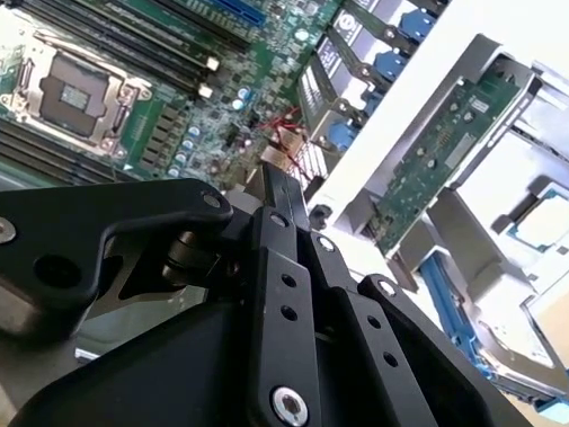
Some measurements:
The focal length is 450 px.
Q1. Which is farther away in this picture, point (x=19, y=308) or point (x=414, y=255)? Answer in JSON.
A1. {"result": "point (x=414, y=255)"}

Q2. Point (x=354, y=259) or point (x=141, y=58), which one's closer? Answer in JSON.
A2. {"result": "point (x=141, y=58)"}

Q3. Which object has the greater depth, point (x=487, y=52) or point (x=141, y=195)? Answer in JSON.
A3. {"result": "point (x=487, y=52)"}

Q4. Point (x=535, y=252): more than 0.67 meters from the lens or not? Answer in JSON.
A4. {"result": false}

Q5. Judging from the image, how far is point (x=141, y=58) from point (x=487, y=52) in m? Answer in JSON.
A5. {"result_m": 0.243}

